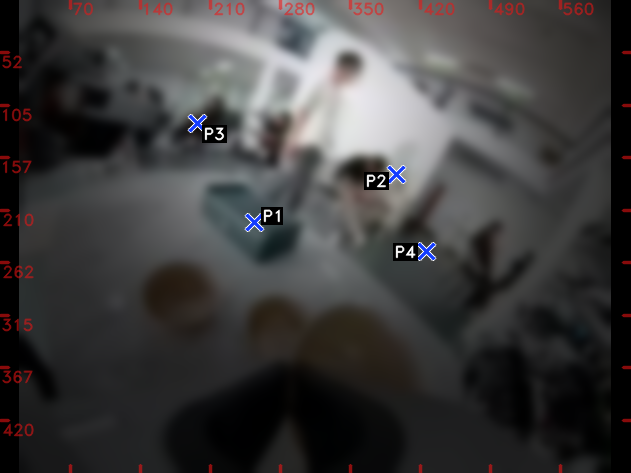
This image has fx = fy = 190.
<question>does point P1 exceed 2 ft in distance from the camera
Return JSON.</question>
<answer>{"answer": false}</answer>
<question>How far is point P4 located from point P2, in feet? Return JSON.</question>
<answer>{"answer_ft": 5.8}</answer>
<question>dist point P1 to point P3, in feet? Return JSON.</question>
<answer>{"answer_ft": 14.3}</answer>
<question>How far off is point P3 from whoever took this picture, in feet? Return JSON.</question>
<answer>{"answer_ft": 10.9}</answer>
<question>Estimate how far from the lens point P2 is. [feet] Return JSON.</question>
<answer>{"answer_ft": 11.0}</answer>
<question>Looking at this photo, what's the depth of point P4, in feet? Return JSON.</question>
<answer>{"answer_ft": 12.8}</answer>
